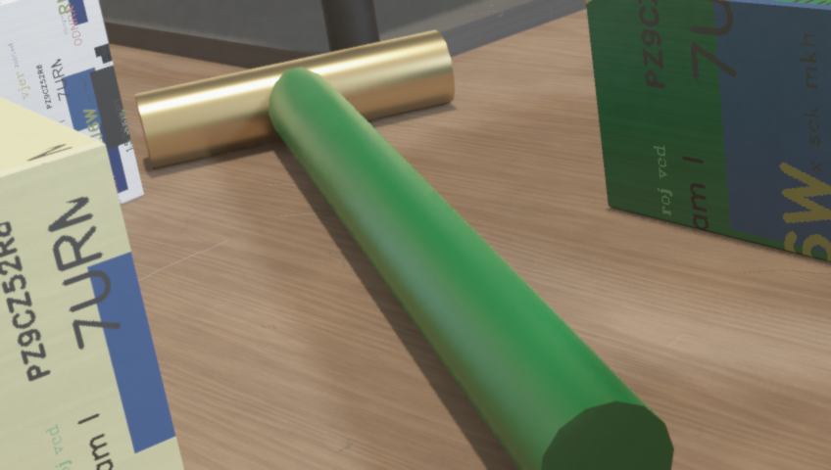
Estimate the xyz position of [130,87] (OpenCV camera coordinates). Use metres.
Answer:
(-0.124, -0.064, 0.614)

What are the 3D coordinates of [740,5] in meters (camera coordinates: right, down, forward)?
(0.076, -0.054, 0.330)

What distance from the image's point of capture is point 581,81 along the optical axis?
1.689 ft

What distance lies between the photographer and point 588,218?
1.269 ft

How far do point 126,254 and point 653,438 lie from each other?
0.099 meters

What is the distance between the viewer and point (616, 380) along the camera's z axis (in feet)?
0.816

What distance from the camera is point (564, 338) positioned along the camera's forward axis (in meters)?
0.265

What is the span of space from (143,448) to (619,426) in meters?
0.090

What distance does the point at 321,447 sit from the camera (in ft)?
0.951

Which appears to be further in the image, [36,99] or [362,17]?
[362,17]

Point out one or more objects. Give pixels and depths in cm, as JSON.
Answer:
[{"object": "hammer", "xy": [421, 244], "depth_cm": 32.1}]

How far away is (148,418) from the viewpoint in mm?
263

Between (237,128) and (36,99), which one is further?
(237,128)

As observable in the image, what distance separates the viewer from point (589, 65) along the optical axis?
53.4 cm

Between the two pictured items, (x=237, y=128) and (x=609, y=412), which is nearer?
(x=609, y=412)

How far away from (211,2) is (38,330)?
1.587ft

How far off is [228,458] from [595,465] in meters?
0.087

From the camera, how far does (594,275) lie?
0.350m
